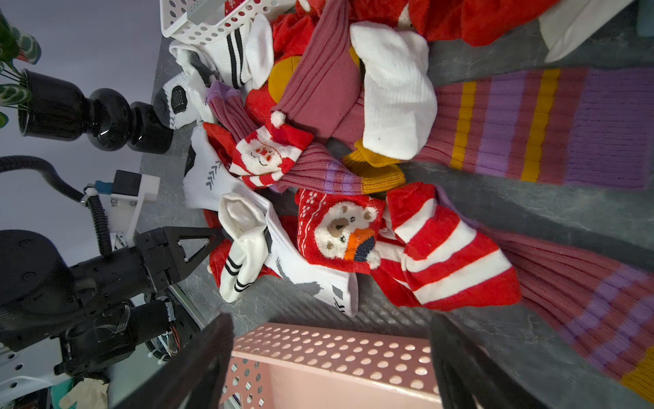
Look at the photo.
camera to point column 550, row 74 distance pls
17.1 centimeters.
Please tell me the depth of point column 232, row 124 as seen from the camera.
28.7 centimeters.
Depth-wise, which is further back, point column 324, row 257 or point column 271, row 339?
Point column 271, row 339.
How do point column 426, row 112 and point column 175, row 95 compare, which is closer to the camera?
Point column 426, row 112.
